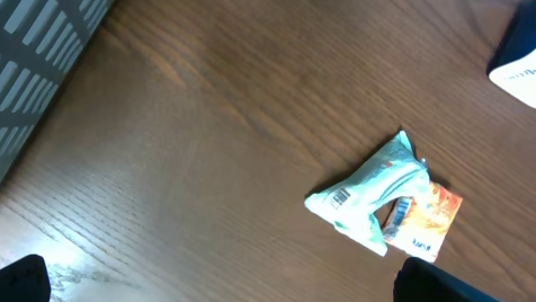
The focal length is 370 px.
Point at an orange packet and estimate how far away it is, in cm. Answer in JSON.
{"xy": [418, 222], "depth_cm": 35.7}
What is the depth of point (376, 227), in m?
0.348
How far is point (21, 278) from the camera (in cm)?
8.6
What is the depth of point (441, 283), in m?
0.077
